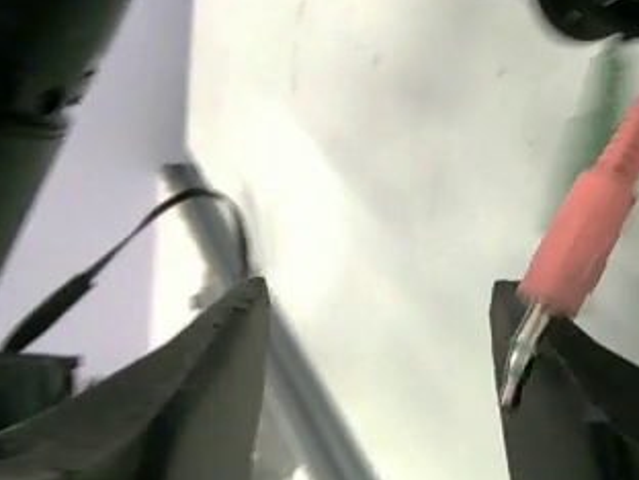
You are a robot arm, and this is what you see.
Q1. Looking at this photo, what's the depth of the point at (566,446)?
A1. Estimated at 3.6in.

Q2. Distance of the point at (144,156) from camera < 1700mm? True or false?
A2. True

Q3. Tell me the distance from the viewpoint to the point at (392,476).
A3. It's roughly 11.6in from the lens.

